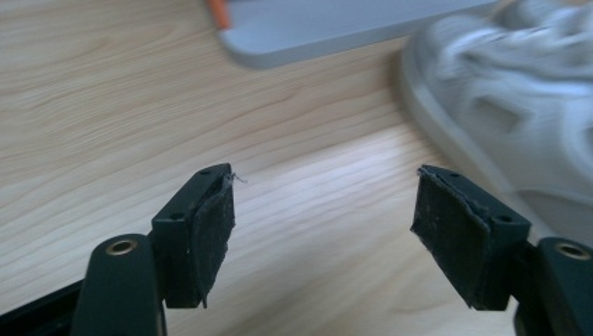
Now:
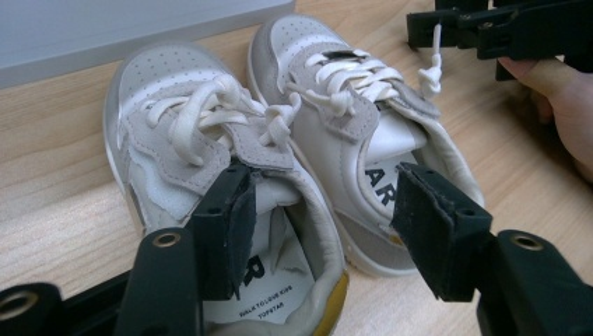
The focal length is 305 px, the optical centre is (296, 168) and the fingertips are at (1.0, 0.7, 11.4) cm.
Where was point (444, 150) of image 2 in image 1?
out of view
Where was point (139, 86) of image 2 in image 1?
[463, 32]
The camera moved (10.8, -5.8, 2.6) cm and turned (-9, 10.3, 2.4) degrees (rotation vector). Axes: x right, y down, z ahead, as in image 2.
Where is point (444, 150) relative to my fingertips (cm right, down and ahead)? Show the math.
Match in image 1: out of view, so can't triangulate
Depth by eye ≈ 12.5 cm
Right of the camera = (x - centre x) · depth / focal length = (444 - 296) · 12.5 / 305 = 6.1 cm
Down from the camera = (y - centre y) · depth / focal length = (150 - 168) · 12.5 / 305 = -0.7 cm
From the fingertips = (right, down, depth) - fingertips = (6.1, -0.7, 12.5) - (1.0, 0.7, 11.4) = (5.1, -1.4, 1.1) cm
Between the fingers? no
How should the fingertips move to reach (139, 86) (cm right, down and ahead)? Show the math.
Match in image 1: (463, 32)
Lens distortion: small
Corrected for the turn = (463, 32) rotated by (9, -10.3, -2.4) degrees = (402, -22)
Parallax in x = 402 - 139 = 263 px
Pixels from centre = 402 - 296 = 106 px
Depth = (focal length · move right - pixels from centre · move ahead) / parallax = (305 · 10.8 - 106 · 2.6) / 263 = (3294 - 275.6) / 263 = 3018.4 / 263 = 11.5 cm
Right of the camera = (x - centre x) · depth / focal length = (139 - 296) · 11.5 / 305 = -5.9 cm
Down from the camera = (y - centre y) · depth / focal length = (86 - 168) · 11.5 / 305 = -3.1 cm
From the fingertips = (right, down, depth) - fingertips = (-5.9, -3.1, 11.5) - (1.0, 0.7, 11.4) = (-6.9, -3.8, 0.1) cm
Between the fingers? no
